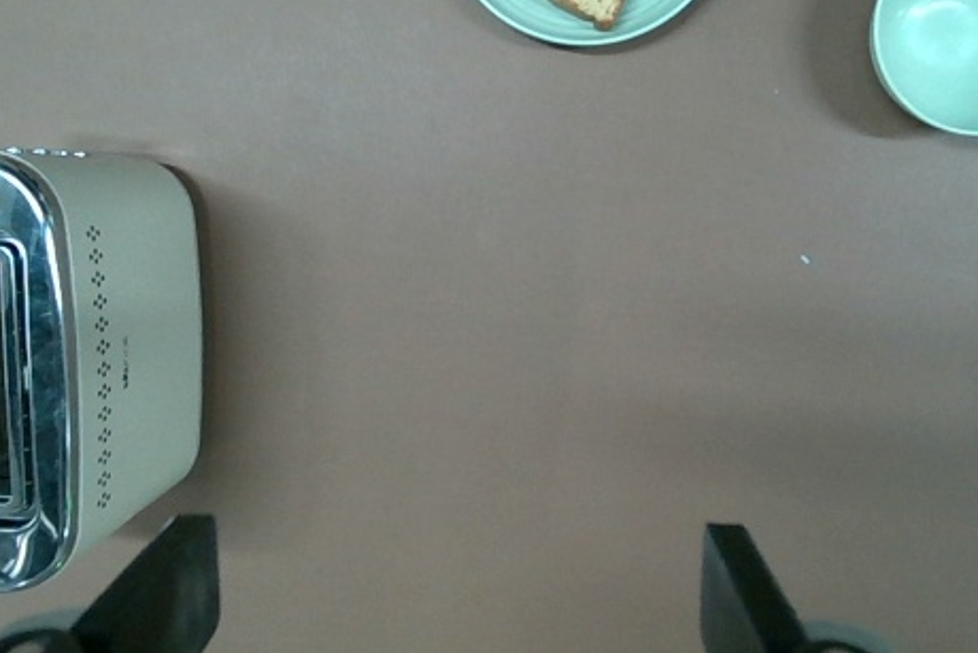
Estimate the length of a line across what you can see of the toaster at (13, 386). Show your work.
True size ≈ 25.0 cm
Edge pixels: (13, 147), (13, 588)
Size in pixels = 588 - 147 = 441 px
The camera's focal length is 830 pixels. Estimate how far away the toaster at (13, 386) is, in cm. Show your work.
Depth = focal length · true size / size in pixels = 830 · 25.0 / 441 = 47.1 cm
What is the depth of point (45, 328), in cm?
44.8
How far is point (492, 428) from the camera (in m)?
0.607
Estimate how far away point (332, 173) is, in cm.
60.0
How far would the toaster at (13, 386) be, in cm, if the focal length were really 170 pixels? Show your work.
Depth = focal length · true size / size in pixels = 170 · 25.0 / 441 = 9.6 cm
